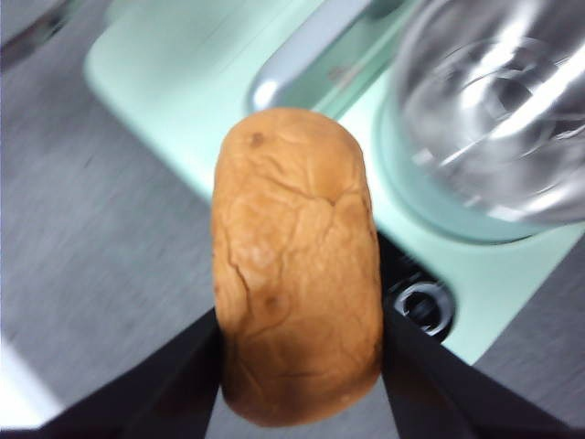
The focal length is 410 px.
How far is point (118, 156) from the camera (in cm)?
38.0
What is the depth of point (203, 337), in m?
0.098
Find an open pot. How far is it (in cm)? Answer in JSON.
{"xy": [498, 120], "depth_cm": 26.9}
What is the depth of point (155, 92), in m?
0.291
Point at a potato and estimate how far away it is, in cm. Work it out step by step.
Pixel: (297, 265)
Endpoints: (213, 270), (379, 262)
Size in pixels = √((379 - 213)² + (270 - 262)²) = 166 px
True size ≈ 4.3 cm
Distance = focal length · true size / size in pixels = 410 · 4.3 / 166 = 10.6 cm
